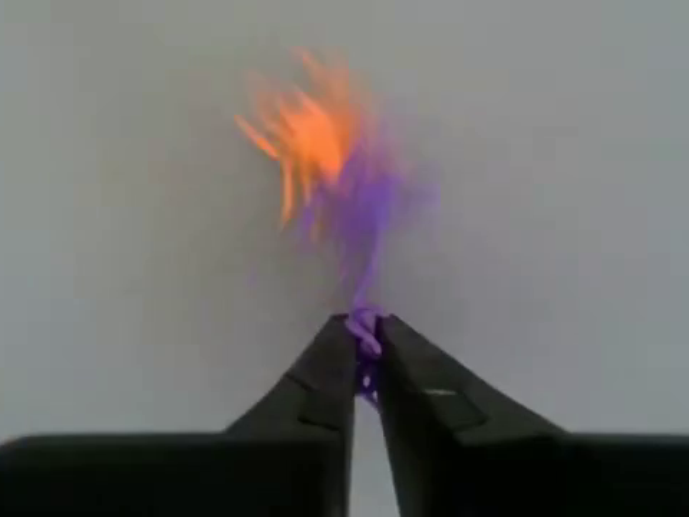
<question>Depth to the spot at column 336, row 68, please. Roughly is fine.</question>
<answer>4 inches</answer>
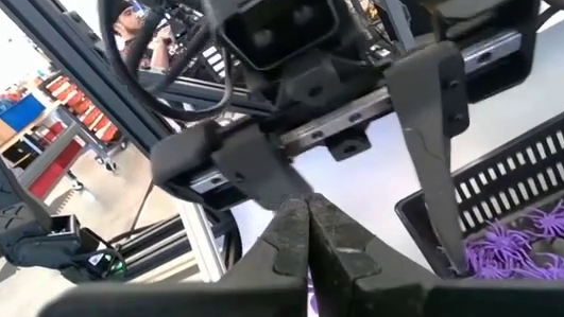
<question>Depth to the spot at column 139, row 122, please. Roughly is fine.</question>
<answer>14 inches</answer>
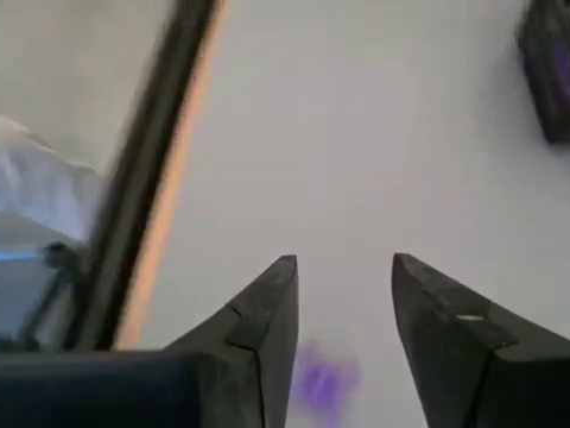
<question>Depth to the spot at column 99, row 240, please. Roughly is fine.</question>
<answer>8 inches</answer>
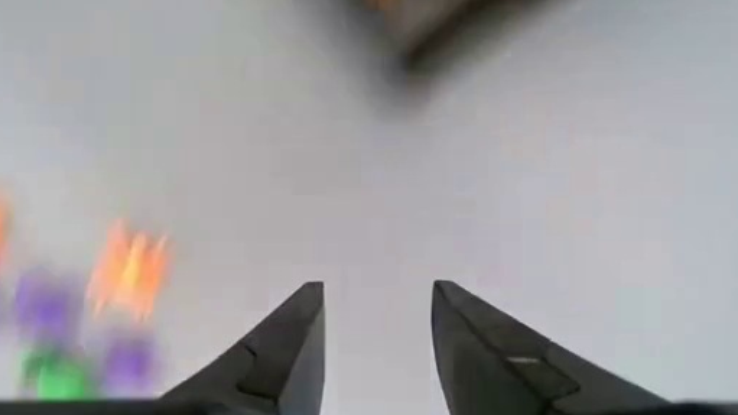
<question>Depth to the spot at column 548, row 148, please. Roughly is fine.</question>
<answer>7 inches</answer>
